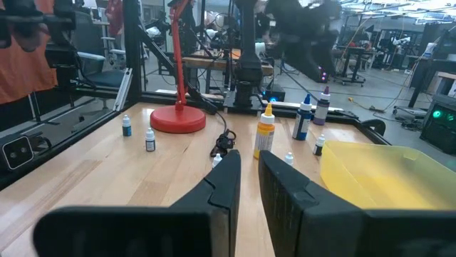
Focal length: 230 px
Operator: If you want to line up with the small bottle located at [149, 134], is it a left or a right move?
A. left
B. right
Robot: A. left
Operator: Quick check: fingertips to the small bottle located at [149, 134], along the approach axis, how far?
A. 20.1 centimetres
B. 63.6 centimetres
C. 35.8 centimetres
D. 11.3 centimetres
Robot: C. 35.8 centimetres
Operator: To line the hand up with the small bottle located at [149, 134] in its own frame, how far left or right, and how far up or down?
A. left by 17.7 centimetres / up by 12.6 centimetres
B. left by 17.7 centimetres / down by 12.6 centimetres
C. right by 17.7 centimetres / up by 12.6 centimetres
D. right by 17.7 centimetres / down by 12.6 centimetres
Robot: B. left by 17.7 centimetres / down by 12.6 centimetres
